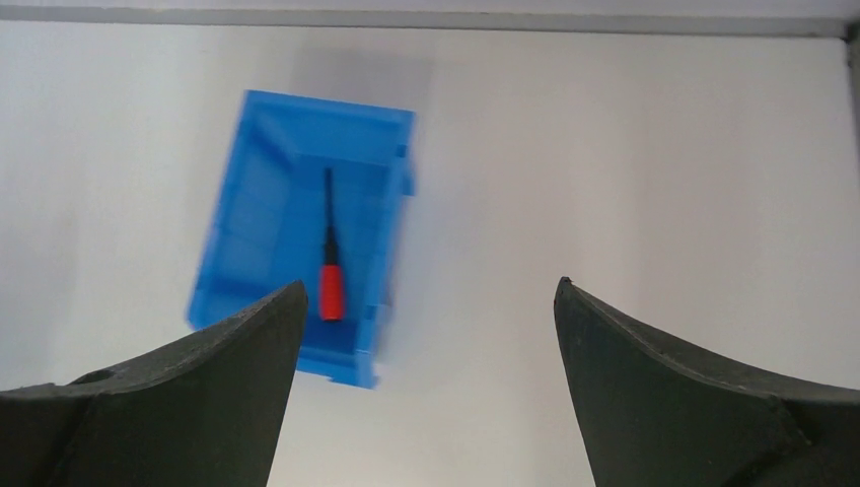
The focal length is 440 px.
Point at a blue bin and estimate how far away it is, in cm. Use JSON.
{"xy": [302, 136], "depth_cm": 43.8}
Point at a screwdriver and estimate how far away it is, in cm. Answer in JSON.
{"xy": [330, 274], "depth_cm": 44.0}
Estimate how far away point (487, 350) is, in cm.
43.9
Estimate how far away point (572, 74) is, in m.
0.492
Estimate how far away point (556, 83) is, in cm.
49.0
